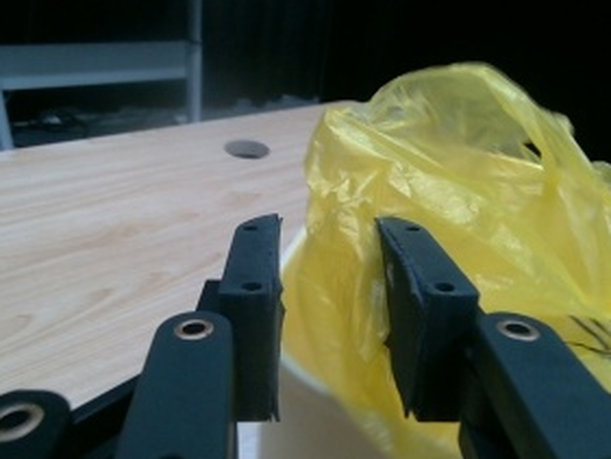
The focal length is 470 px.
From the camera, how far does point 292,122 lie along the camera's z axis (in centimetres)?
60.2

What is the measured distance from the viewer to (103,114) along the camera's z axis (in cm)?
204.1

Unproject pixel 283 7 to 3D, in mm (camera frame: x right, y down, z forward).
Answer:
(-108, -1069, 2268)

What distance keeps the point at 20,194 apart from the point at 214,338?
1.280 ft

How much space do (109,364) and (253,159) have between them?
28.9cm

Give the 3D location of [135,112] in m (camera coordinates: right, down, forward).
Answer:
(-0.771, -0.533, 2.101)

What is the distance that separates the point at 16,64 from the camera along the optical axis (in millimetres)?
1549

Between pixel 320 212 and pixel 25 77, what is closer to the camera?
pixel 320 212

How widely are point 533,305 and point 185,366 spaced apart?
0.09 meters

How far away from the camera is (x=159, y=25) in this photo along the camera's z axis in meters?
1.85

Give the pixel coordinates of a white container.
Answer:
[331, 431]

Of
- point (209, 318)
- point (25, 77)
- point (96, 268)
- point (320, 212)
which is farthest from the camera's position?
point (25, 77)

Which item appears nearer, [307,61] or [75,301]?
[75,301]

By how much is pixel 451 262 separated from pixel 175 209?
34.3cm

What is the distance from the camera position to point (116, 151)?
18.49 inches

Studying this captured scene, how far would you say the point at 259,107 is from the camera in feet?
8.04

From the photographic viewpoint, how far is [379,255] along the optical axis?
0.10m

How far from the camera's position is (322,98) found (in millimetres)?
1530
